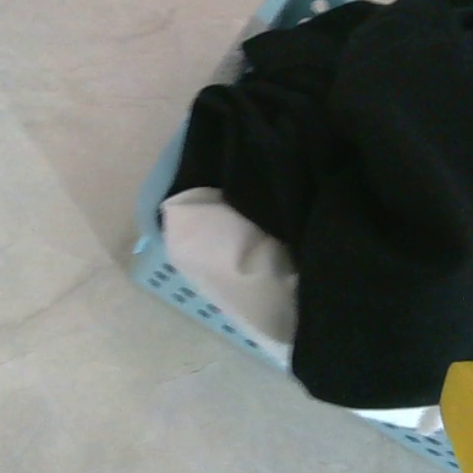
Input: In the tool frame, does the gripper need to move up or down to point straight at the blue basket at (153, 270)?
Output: Down
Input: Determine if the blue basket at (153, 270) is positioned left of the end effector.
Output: Yep
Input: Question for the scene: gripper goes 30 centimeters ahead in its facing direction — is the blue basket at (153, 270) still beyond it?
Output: Nope
